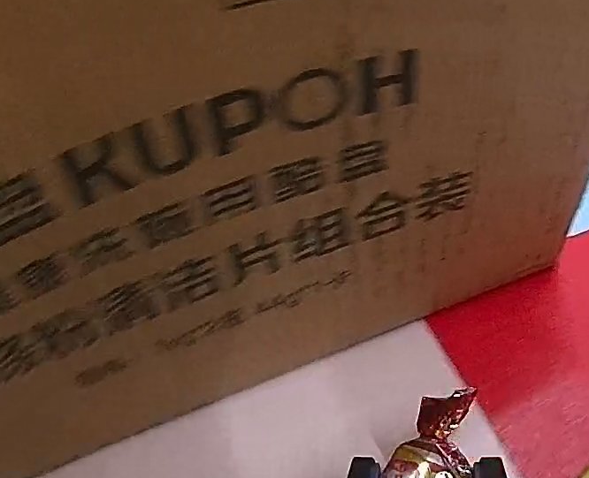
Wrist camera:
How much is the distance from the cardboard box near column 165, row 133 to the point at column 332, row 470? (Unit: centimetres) 9.4 centimetres
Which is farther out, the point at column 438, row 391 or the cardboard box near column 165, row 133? the point at column 438, row 391
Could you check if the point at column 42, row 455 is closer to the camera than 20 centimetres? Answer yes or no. yes
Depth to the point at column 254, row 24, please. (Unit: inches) 3.1 inches
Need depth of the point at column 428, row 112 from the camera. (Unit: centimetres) 10.3 centimetres
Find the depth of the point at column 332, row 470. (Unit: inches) 5.2 inches
